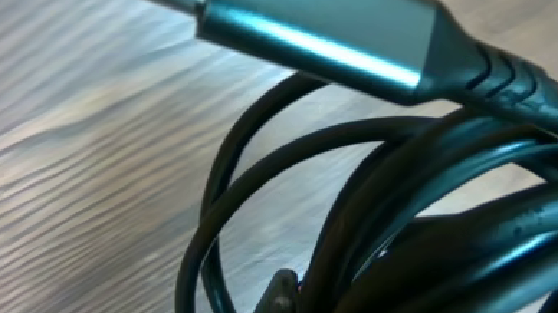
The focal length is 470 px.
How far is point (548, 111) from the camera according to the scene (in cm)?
6.9

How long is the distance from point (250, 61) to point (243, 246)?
0.10 meters

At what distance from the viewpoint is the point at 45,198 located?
9.10 inches

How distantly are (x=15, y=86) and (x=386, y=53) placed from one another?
211 millimetres

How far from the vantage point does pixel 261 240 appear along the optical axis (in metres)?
0.25

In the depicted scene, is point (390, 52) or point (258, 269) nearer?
point (390, 52)

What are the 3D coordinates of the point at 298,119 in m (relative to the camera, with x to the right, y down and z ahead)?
(0.011, -0.019, 0.241)

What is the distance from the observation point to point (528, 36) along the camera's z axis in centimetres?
25.0

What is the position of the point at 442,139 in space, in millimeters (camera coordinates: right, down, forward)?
(29, -3, 80)

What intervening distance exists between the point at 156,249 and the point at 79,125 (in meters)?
0.07

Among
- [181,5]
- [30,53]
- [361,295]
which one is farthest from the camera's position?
[30,53]

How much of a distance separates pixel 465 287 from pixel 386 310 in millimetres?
13

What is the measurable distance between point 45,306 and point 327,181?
0.487 ft

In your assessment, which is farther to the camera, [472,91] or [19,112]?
[19,112]

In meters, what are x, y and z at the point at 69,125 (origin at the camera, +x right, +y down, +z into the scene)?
(-0.097, -0.015, 0.228)

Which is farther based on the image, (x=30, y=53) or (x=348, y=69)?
(x=30, y=53)

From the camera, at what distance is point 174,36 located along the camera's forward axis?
22.7 cm

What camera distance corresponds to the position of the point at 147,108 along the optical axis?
231 mm

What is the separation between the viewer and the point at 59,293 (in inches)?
9.38

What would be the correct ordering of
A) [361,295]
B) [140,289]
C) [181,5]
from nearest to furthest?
[181,5], [361,295], [140,289]

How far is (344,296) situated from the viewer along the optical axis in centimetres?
8.1

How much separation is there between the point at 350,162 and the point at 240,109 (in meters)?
0.06

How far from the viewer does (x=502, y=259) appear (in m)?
0.07
